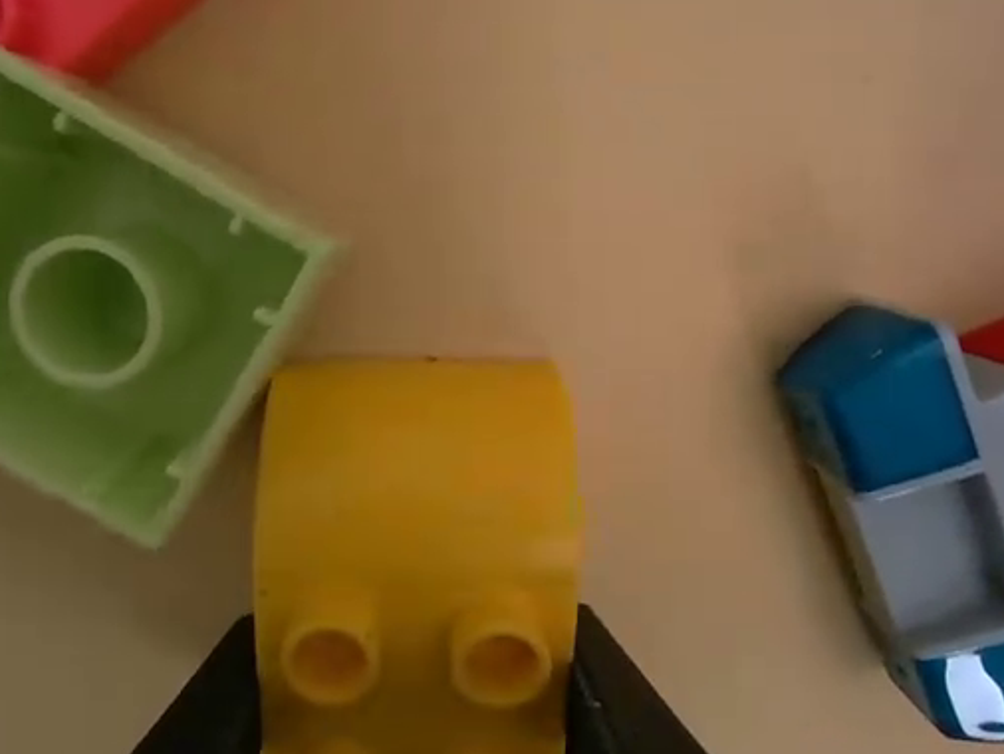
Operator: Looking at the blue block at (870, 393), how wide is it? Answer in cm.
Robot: 1.6 centimetres
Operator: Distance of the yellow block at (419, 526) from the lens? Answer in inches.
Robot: 2.8 inches
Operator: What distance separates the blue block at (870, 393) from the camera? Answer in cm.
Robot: 7.6 centimetres
